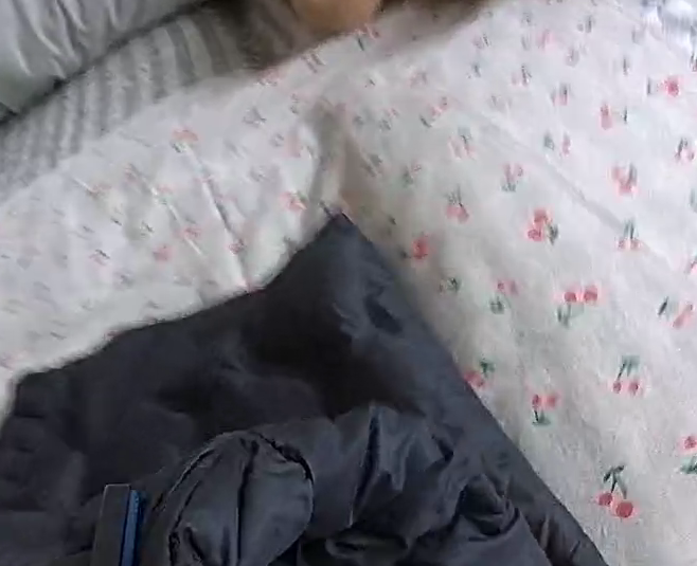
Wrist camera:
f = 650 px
Ranking the surface at (x=622, y=265) and the surface at (x=319, y=92) by depth, the farther comes out as the surface at (x=319, y=92).
The surface at (x=319, y=92) lies at a distance from the surface at (x=498, y=324) of about 23.7 centimetres.
Measured from the camera, the surface at (x=107, y=69) is 66.1 centimetres away.
The distance separating the surface at (x=107, y=69) and the surface at (x=365, y=43) is roughly 36.5 centimetres.
Relative to the camera, the surface at (x=175, y=119) is deeper than the surface at (x=498, y=324) by 23.3 centimetres.
Of the surface at (x=360, y=130) and the surface at (x=365, y=43), the one in front from the camera's view is the surface at (x=360, y=130).
distance from the surface at (x=622, y=265) to the surface at (x=360, y=130) is roughly 18.6 centimetres
